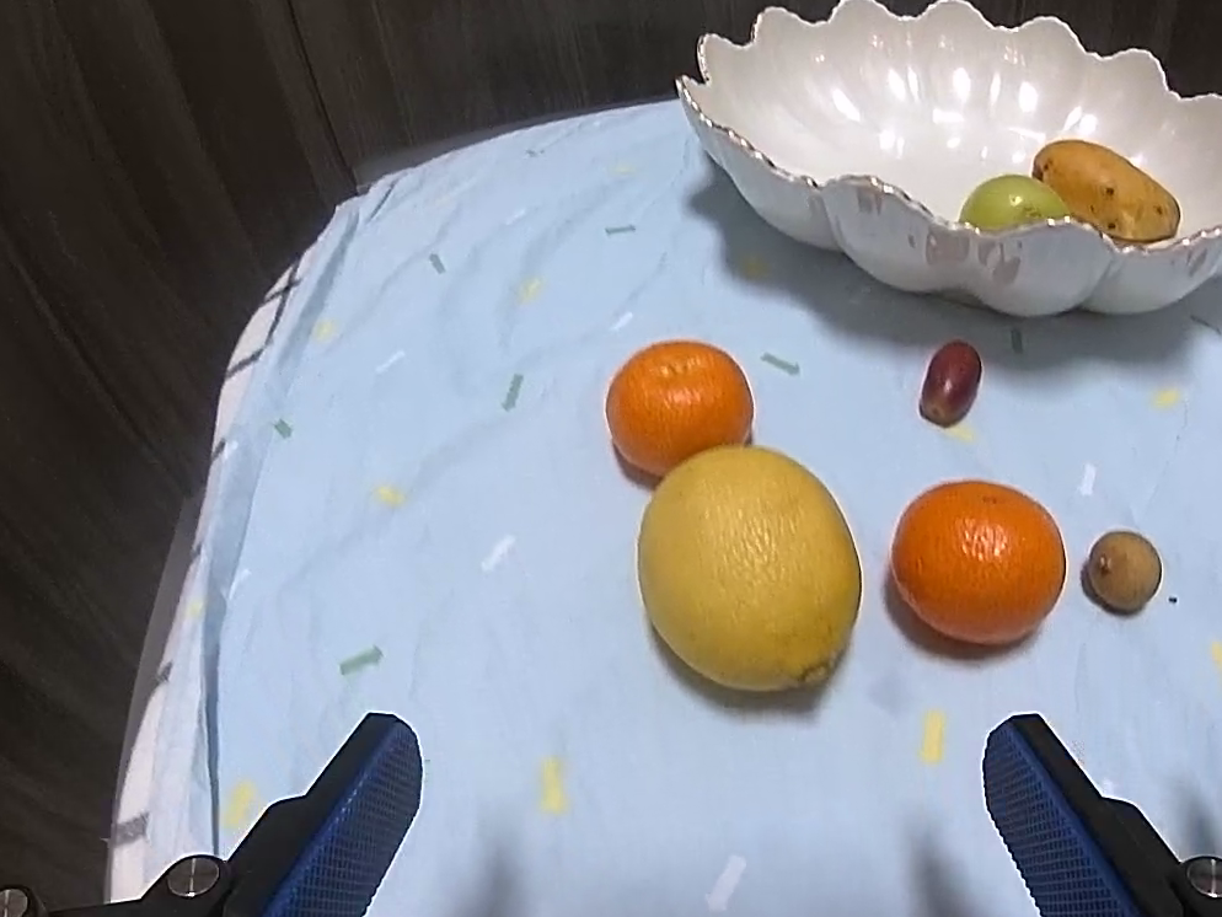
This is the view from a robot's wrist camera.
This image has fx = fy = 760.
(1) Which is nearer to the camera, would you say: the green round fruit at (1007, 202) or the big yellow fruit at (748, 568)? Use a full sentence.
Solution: Comparing the green round fruit at (1007, 202) and the big yellow fruit at (748, 568), the smaller distance from the camera belongs to the big yellow fruit.
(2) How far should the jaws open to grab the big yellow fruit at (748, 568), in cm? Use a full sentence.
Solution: The width of the big yellow fruit at (748, 568) is 5.2 cm.
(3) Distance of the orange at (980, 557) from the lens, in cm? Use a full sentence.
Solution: The estimated depth of the orange at (980, 557) from the camera is 17.5 cm.
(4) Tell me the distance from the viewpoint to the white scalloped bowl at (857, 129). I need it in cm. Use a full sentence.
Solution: In this image, the depth of the white scalloped bowl at (857, 129) is roughly 37.2 cm.
